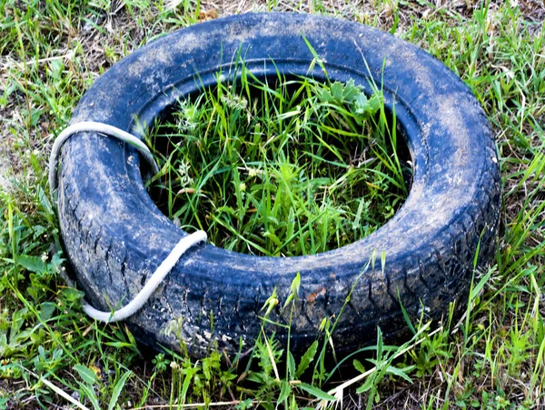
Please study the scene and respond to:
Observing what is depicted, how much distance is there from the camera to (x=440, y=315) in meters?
2.25

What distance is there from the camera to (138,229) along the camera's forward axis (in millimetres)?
2240

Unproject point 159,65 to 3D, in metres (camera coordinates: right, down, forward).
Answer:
(-0.42, -0.53, 2.75)

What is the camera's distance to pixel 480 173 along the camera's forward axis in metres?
2.38

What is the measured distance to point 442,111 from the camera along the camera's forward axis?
2566 millimetres

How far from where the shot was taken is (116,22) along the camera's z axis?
3.60m

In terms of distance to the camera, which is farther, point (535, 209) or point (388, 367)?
point (535, 209)

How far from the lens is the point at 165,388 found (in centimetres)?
228

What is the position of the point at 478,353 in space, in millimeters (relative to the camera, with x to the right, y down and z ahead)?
(634, 456, 2258)

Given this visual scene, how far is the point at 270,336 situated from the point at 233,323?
0.11 metres

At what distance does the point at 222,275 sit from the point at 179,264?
0.45 feet

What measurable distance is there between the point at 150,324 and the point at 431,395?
2.82 ft

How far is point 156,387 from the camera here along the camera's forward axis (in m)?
2.30

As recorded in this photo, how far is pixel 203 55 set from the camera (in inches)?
110

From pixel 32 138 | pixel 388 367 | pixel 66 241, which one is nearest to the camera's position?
pixel 388 367

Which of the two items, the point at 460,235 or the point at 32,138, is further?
the point at 32,138

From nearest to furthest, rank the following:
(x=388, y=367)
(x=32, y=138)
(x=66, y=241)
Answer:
(x=388, y=367), (x=66, y=241), (x=32, y=138)

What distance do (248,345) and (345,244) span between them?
1.98ft

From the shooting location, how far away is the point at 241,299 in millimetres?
2088

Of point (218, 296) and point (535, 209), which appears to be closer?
point (218, 296)

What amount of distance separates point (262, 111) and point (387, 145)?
51 cm

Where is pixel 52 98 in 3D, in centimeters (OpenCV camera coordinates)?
(-94, -46, 314)

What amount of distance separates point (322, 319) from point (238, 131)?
97 cm
